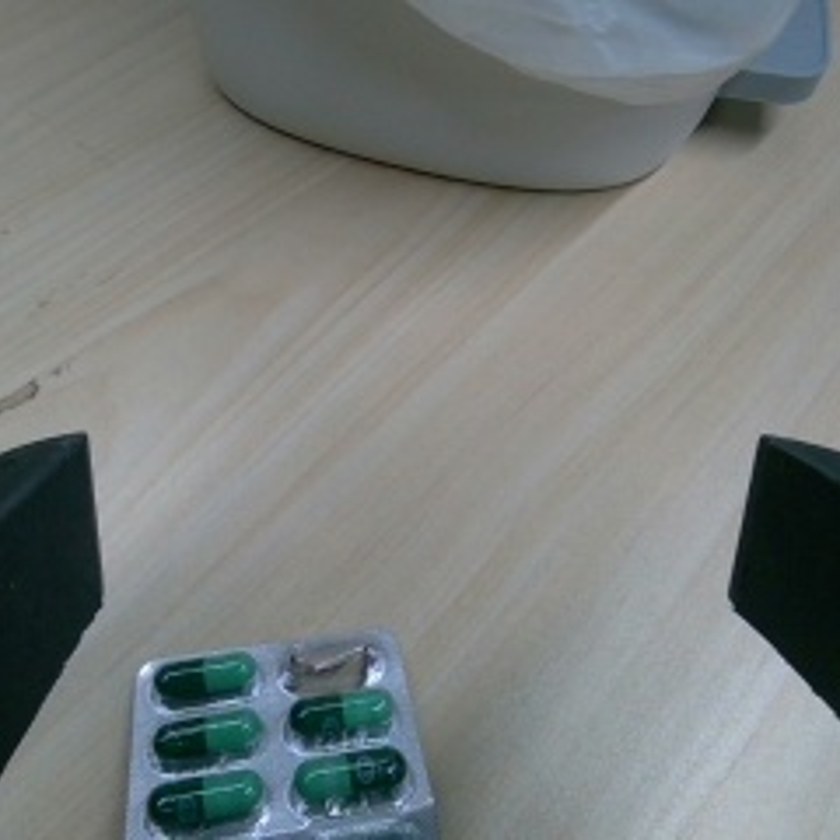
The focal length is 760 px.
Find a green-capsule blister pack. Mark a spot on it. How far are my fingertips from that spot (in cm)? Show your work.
Where the fingertips would meet: at (414, 470), depth: about 11.4 cm
Green-capsule blister pack: at (274, 726), depth: about 15.4 cm
Forward = object depth - fingertip depth = 15.4 - 11.4 = 4.0 cm
Right of the fingertips: about -2.5 cm
Down from the fingertips: about 5.5 cm
Total distance = sqrt(forward^2 + right^2 + down^2) = sqrt(4.0^2 + (-2.5)^2 + 5.5^2) = 7.2 cm
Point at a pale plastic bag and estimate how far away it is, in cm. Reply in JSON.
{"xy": [635, 50], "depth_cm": 18.0}
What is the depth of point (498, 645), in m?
0.17
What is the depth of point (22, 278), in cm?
22.2
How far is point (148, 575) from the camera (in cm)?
17.6
